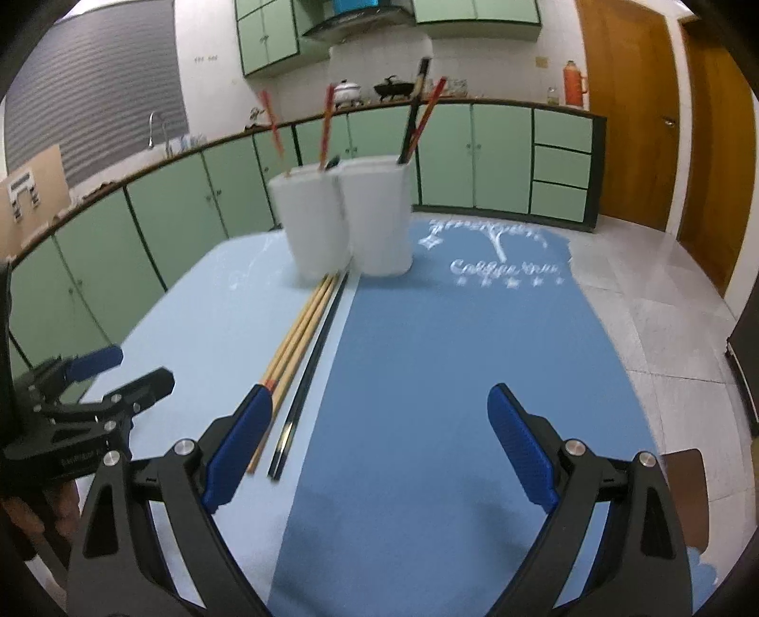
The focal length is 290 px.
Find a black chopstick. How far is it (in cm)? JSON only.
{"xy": [291, 423], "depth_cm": 18.4}
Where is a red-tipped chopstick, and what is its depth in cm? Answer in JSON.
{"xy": [325, 146], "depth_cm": 24.3}
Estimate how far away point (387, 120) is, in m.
1.59
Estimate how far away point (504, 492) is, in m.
0.13
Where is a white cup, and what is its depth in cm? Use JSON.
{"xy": [375, 187], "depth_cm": 26.2}
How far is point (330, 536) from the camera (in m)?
0.12
